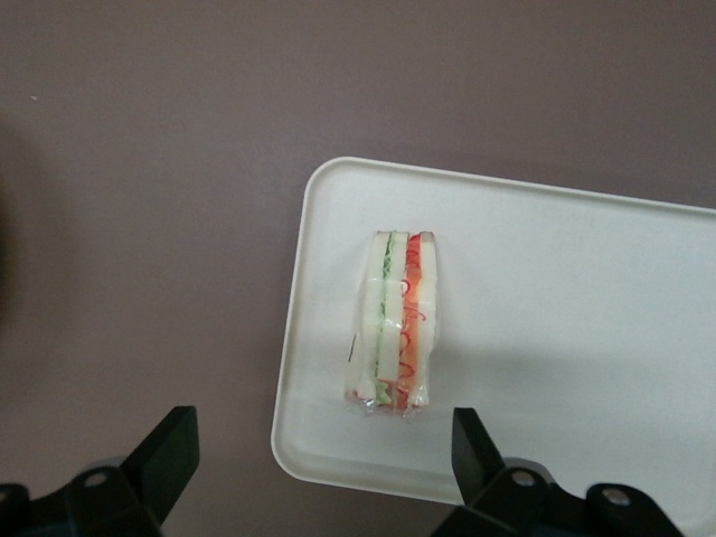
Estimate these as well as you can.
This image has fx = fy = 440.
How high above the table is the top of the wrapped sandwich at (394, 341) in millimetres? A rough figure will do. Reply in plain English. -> Measured up from the table, the highest point of the wrapped sandwich at (394, 341) is at 106 millimetres.
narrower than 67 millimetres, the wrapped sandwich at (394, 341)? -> Yep
